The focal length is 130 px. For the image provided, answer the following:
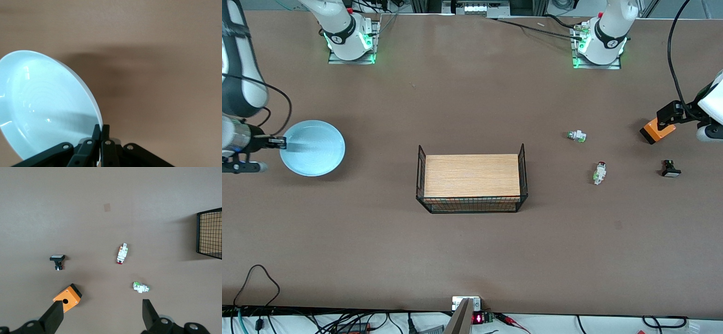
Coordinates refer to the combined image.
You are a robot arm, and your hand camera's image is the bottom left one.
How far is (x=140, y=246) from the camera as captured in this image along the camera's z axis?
54.2 cm

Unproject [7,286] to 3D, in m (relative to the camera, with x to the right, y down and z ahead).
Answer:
(-0.462, 0.154, 0.589)

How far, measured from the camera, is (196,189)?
19.64 inches

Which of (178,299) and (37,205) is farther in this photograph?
(178,299)

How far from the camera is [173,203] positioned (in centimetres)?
50.9

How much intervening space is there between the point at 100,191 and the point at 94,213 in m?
0.09

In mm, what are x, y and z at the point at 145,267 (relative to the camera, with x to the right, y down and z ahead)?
(140, 62, 556)

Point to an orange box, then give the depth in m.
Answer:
(68, 297), 0.520 m

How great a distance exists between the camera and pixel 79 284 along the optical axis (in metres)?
0.58

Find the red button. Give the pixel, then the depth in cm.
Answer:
(121, 254), 52.1 cm

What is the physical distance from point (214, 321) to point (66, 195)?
0.82 metres

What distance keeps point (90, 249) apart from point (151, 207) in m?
0.29

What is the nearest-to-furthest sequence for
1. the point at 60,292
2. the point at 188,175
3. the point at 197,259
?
the point at 188,175, the point at 197,259, the point at 60,292

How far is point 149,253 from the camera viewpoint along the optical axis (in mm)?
546

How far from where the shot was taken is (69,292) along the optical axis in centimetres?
51.8

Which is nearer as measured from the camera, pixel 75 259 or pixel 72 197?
pixel 72 197

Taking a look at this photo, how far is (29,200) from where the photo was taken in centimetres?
52.2

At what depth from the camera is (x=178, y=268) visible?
1.813 ft

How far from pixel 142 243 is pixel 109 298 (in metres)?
0.27
